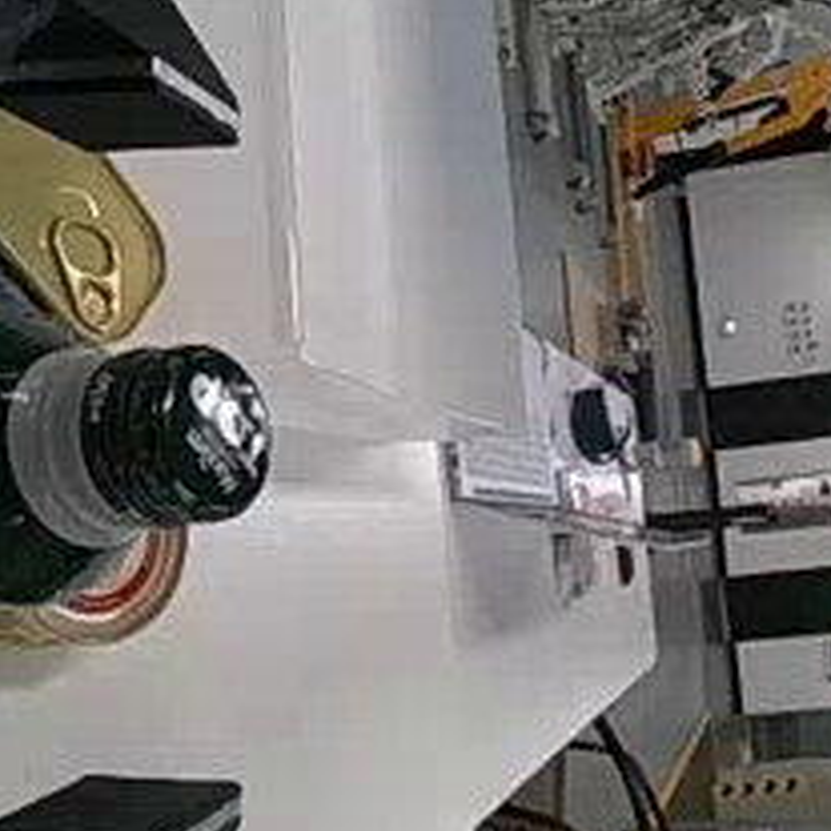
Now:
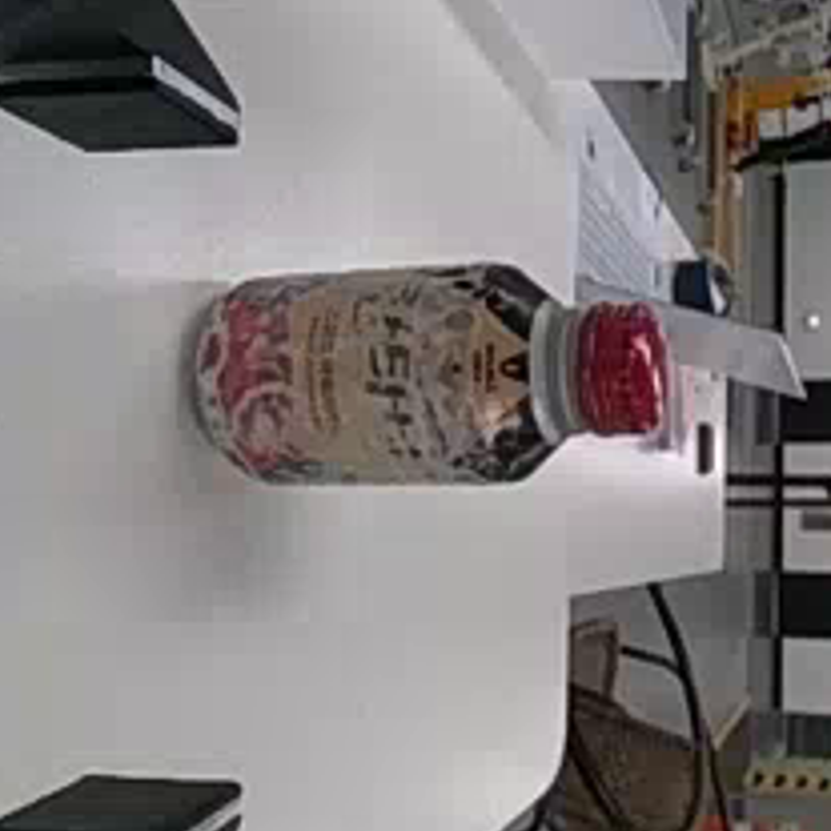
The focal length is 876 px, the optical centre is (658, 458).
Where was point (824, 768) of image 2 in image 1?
[791, 769]
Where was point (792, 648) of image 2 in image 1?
[746, 651]
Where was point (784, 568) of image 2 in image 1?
[729, 573]
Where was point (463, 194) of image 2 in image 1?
[317, 658]
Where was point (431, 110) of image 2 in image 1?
[272, 616]
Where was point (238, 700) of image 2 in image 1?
out of view
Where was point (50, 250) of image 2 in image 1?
out of view
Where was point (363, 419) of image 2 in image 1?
out of view
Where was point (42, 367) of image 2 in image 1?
out of view
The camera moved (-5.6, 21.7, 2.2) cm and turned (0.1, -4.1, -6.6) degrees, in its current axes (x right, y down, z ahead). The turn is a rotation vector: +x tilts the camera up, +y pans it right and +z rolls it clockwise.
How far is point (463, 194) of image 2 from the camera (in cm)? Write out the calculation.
In image 1: (317, 658)
Lens distortion: small
Without the rotation = (317, 658) rotated by (-0.1, 4.1, 6.6) degrees = (367, 619)
Disparity in y = 619 - 194 = 425 px
Pixels from centre = 619 - 458 = 161 px
Depth = (focal length * move down - pixels from centre * move ahead) / disparity = (876 * 21.7 - 161 * 2.2) / 425 = (19009.2 - 354.2) / 425 = 18655 / 425 = 43.9 cm
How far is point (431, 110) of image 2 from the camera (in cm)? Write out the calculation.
In image 1: (272, 616)
Lens distortion: small
Without the rotation = (272, 616) rotated by (-0.1, 4.1, 6.6) degrees = (329, 572)
Disparity in y = 572 - 110 = 462 px
Pixels from centre = 572 - 458 = 114 px
Depth = (focal length * move down - pixels from centre * move ahead) / disparity = (876 * 21.7 - 114 * 2.2) / 462 = (19009.2 - 250.8) / 462 = 18758.4 / 462 = 40.6 cm
